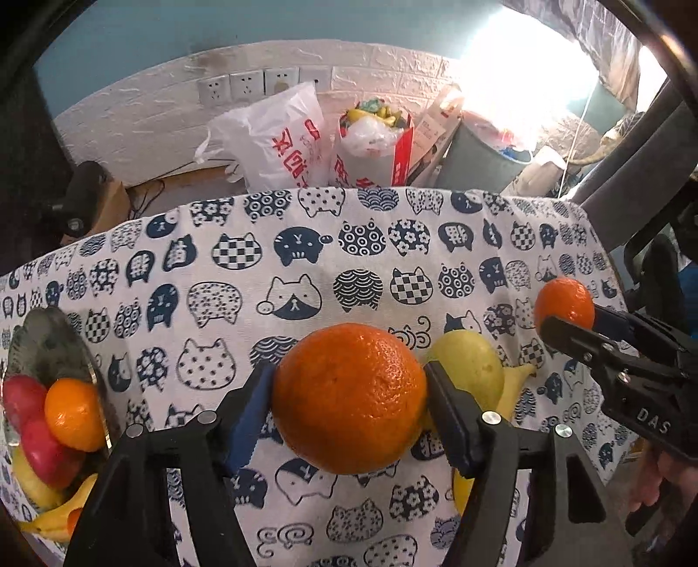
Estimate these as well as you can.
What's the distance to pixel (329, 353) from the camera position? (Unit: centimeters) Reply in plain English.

Relative to the camera, pixel (329, 353) sits at a depth of 9.7 cm.

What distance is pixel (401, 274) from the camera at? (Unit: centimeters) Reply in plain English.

Pixel (401, 274) has a depth from the camera of 23.1 cm.

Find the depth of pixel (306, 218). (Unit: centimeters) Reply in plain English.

From the lens, pixel (306, 218) is about 22.3 cm away.

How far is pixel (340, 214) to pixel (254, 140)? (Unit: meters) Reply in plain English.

Pixel (340, 214) and pixel (254, 140) sit about 0.414 m from each other.

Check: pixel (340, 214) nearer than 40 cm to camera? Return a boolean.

True

